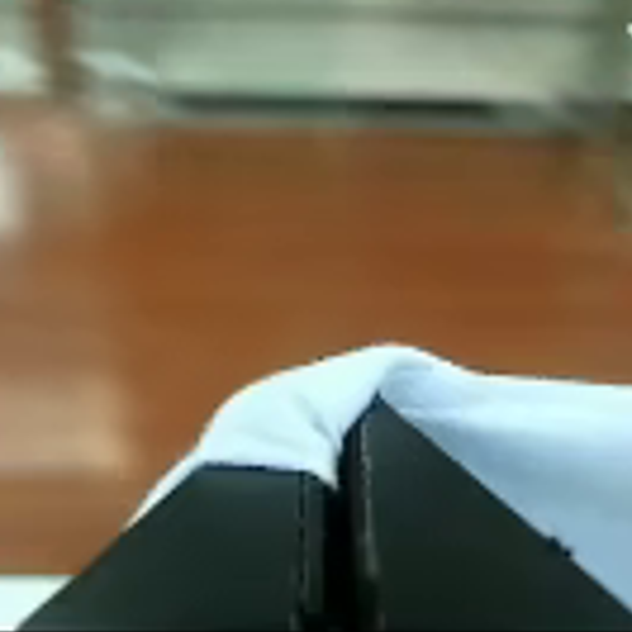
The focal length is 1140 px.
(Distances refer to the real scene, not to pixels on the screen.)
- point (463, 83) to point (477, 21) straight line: 53 mm
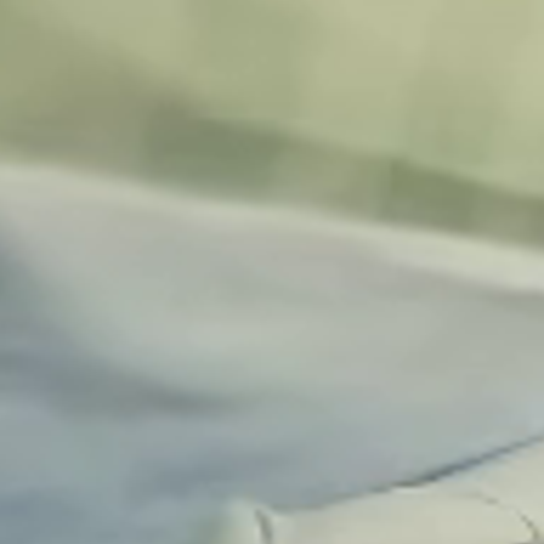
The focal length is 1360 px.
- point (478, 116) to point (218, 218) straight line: 88 mm
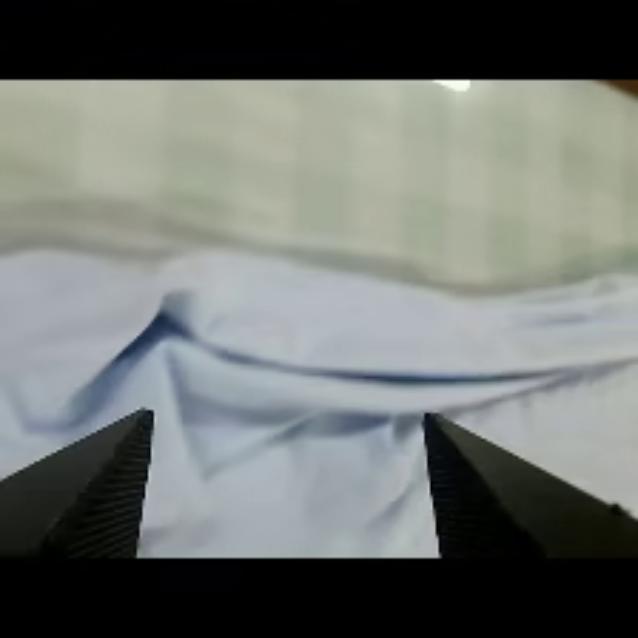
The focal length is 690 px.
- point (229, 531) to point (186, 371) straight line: 86 mm
